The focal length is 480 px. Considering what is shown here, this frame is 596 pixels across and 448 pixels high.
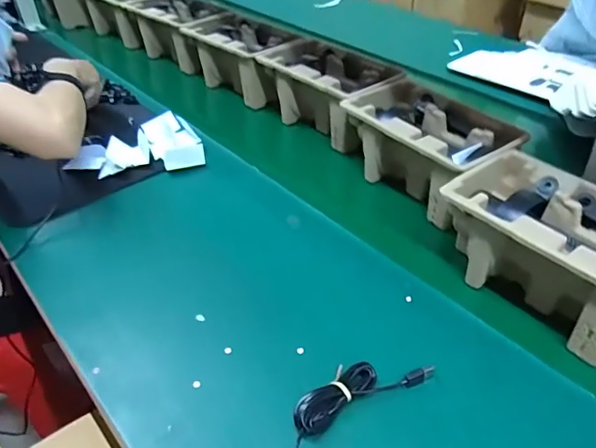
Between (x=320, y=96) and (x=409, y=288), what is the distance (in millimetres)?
372

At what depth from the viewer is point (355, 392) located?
435 millimetres

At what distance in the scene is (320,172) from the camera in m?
0.851

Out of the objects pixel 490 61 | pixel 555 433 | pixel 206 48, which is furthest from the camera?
pixel 490 61

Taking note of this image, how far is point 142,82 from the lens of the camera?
4.005ft

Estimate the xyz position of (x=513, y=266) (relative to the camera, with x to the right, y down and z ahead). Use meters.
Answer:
(0.240, 0.047, 0.534)

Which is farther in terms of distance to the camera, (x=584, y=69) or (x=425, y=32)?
(x=425, y=32)

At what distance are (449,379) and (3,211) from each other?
60.6 centimetres

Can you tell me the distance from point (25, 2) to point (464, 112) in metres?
1.183

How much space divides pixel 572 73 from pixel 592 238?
663 millimetres

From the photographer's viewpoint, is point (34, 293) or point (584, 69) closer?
point (34, 293)

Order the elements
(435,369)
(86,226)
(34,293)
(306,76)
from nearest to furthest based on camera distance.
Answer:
(435,369)
(34,293)
(86,226)
(306,76)

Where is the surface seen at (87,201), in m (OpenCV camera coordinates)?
(-0.298, -0.031, 0.685)

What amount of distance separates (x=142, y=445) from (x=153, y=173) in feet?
1.411

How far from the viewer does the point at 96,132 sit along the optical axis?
0.815m

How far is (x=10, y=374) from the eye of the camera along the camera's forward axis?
0.871 m

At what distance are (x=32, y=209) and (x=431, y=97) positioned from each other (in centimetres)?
58.4

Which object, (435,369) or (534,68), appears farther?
(534,68)

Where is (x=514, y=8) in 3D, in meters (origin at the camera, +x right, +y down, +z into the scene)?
(0.944, -0.937, 2.108)

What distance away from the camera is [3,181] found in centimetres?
71.3

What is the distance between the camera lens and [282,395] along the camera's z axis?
1.470 feet

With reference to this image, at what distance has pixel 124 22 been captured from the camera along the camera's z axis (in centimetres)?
113.9

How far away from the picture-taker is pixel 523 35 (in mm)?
2149
